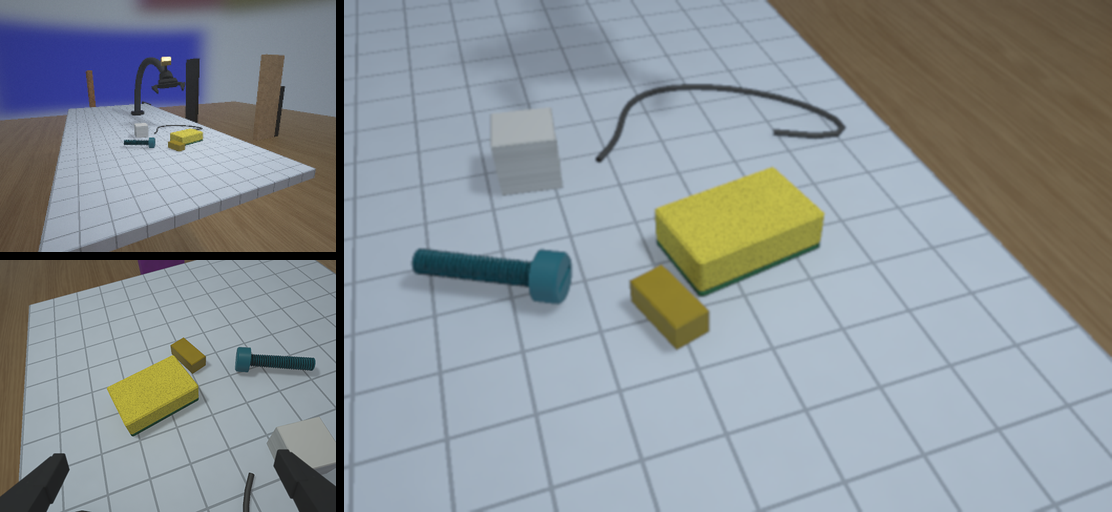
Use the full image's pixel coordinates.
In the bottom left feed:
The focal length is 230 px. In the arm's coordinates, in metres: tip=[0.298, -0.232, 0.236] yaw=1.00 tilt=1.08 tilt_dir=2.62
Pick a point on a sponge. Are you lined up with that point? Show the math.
Sponge: at (153, 394)
Where the gripper would land, going straight down: (188, 510)
Offset right in the picture ≈ -0.039 m
Offset up in the picture ≈ 0.135 m
Picture right, in the arm's axes = (cos(yaw), sin(yaw)) = (cos(1.00), sin(1.00)) = (0.540, 0.841)
Picture up, in the arm's axes = (-sin(yaw), cos(yaw)) = (-0.841, 0.540)
Move = offset right × picture right + offset up × picture up = -0.039 × (0.540, 0.841) + 0.135 × (-0.841, 0.540) = (-0.135, 0.040) m
Goal = tip + move = (0.298, -0.232) + (-0.135, 0.040) = (0.163, -0.192) m
Length of the move = √((-0.135)² + 0.040²) = 0.141 m
Lined up (within 0.02 m)? 0.141 ≥ 0.02, so no
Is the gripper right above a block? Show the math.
Block: at (309, 444)
Where the gripper would land, going straight down: (188, 510)
Offset right in the picture ≈ 0.130 m
Offset up in the picture ≈ 0.050 m
Picture right, in the arm's axes = (cos(yaw), sin(yaw)) = (cos(1.00), sin(1.00)) = (0.540, 0.841)
Picture up, in the arm's axes = (-sin(yaw), cos(yaw)) = (-0.841, 0.540)
Move = offset right × picture right + offset up × picture up = 0.130 × (0.540, 0.841) + 0.050 × (-0.841, 0.540) = (0.028, 0.136) m
Goal = tip + move = (0.298, -0.232) + (0.028, 0.136) = (0.326, -0.096) m
Length of the move = √(0.028² + 0.136²) = 0.139 m
Lined up (within 0.02 m)? 0.139 ≥ 0.02, so no
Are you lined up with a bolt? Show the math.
Bolt: at (270, 361)
Where the gripper would land, going straight down: (188, 510)
Offset right in the picture ≈ 0.131 m
Offset up in the picture ≈ 0.187 m
Picture right, in the arm's axes = (cos(yaw), sin(yaw)) = (cos(1.00), sin(1.00)) = (0.540, 0.841)
Picture up, in the arm's axes = (-sin(yaw), cos(yaw)) = (-0.841, 0.540)
Move = offset right × picture right + offset up × picture up = 0.131 × (0.540, 0.841) + 0.187 × (-0.841, 0.540) = (-0.087, 0.211) m
Goal = tip + move = (0.298, -0.232) + (-0.087, 0.211) = (0.211, -0.021) m
Length of the move = √((-0.087)² + 0.211²) = 0.228 m
Lined up (within 0.02 m)? 0.228 ≥ 0.02, so no
